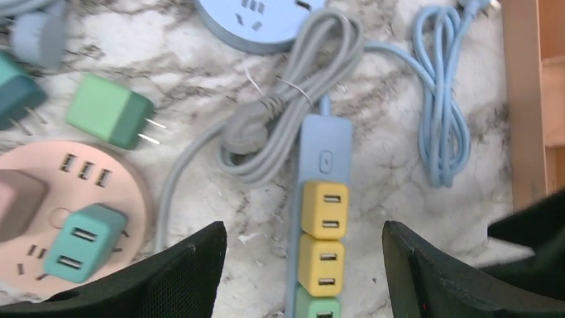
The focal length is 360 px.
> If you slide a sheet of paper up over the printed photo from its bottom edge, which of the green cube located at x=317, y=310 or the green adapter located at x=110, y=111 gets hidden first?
the green cube
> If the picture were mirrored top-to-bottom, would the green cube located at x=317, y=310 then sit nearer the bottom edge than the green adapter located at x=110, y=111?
no
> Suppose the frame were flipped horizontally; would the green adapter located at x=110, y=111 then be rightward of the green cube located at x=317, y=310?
yes
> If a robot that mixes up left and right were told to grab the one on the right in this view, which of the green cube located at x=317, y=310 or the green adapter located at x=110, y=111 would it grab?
the green adapter
